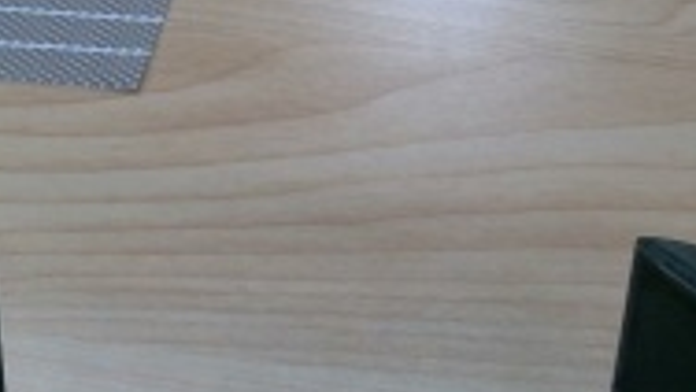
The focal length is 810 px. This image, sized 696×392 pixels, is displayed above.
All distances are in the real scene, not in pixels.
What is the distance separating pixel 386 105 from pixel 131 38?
0.215 ft

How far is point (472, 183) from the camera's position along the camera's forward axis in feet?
0.571

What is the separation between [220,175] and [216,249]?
0.063ft

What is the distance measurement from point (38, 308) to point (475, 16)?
0.412ft

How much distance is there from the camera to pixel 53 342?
14.5cm

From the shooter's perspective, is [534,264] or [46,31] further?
[46,31]

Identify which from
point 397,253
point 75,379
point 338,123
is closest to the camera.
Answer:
point 75,379

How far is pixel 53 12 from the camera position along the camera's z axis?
201 mm

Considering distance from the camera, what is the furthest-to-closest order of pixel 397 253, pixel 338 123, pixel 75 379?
pixel 338 123 > pixel 397 253 > pixel 75 379

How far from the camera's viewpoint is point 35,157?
17.2cm

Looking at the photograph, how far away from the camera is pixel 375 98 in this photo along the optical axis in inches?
7.39

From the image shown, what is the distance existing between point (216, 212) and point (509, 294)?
0.197 ft

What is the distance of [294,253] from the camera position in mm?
161

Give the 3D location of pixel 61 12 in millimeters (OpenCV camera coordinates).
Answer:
(-74, -47, 201)

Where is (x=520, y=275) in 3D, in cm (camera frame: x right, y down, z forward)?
(3.3, 1.6, 16.1)

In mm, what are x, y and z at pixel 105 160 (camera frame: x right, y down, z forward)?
(-54, -8, 173)

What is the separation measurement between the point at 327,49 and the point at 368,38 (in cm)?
1.1

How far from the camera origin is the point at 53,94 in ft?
0.604

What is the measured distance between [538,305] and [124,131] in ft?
0.313

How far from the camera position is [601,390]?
14.7 centimetres

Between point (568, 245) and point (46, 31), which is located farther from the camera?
point (46, 31)

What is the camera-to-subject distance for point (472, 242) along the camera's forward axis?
0.541 feet

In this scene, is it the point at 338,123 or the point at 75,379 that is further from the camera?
the point at 338,123
